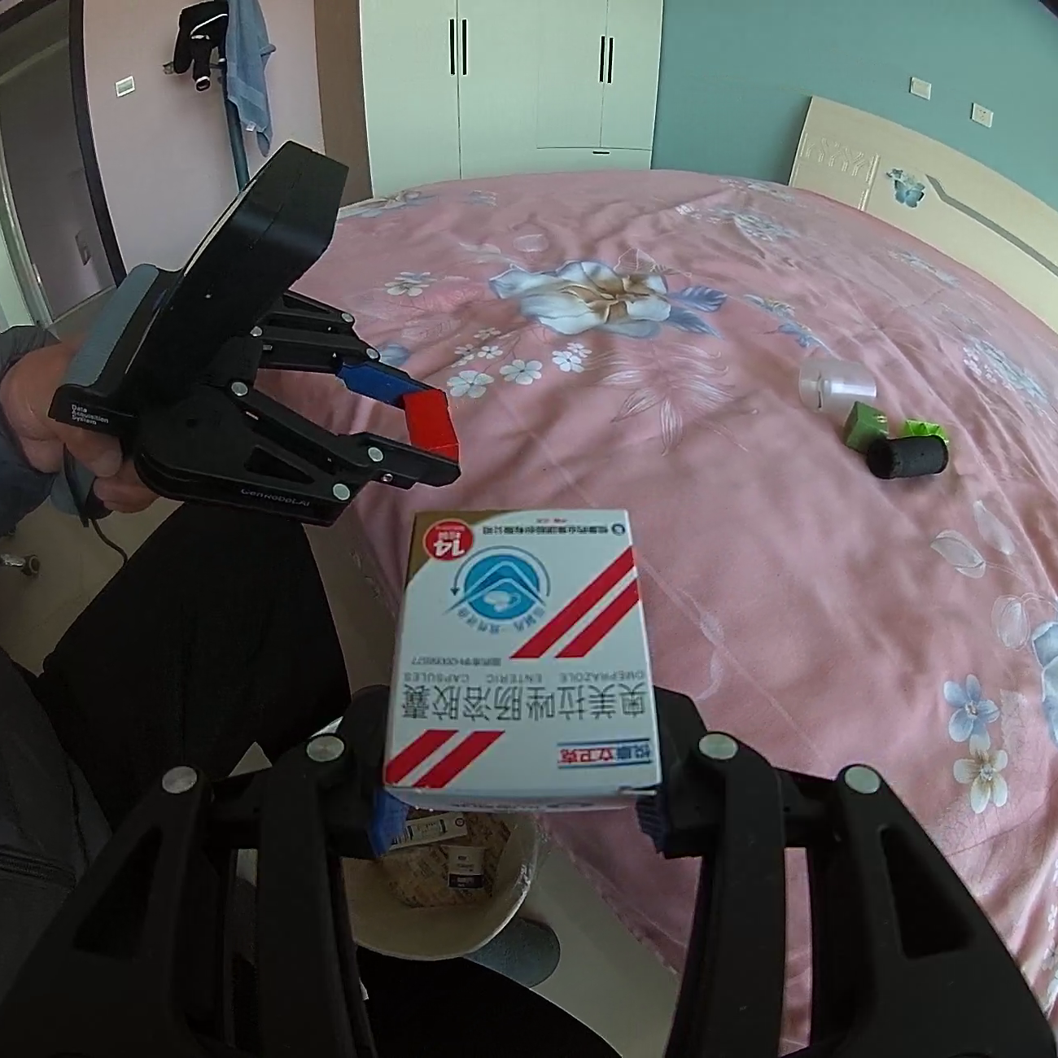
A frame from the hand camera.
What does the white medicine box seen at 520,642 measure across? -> 4.3 cm
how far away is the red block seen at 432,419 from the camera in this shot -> 23.1 cm
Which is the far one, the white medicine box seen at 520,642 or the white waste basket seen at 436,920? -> The white waste basket
